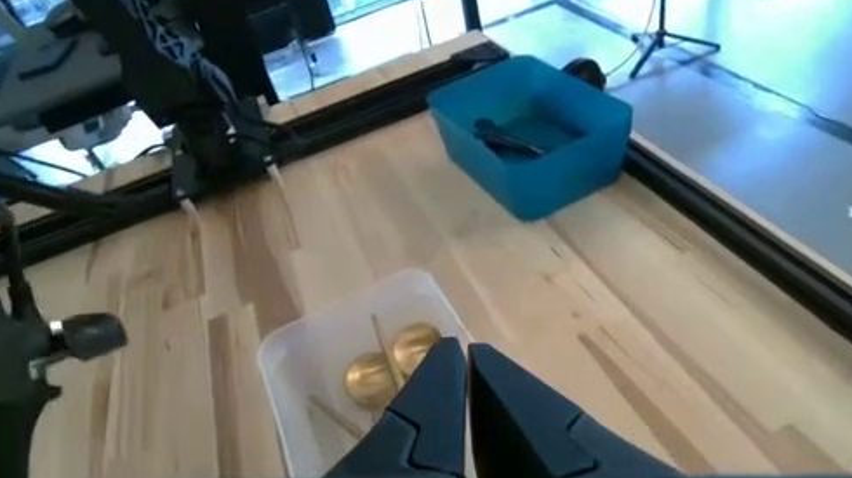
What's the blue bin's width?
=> 151 millimeters.
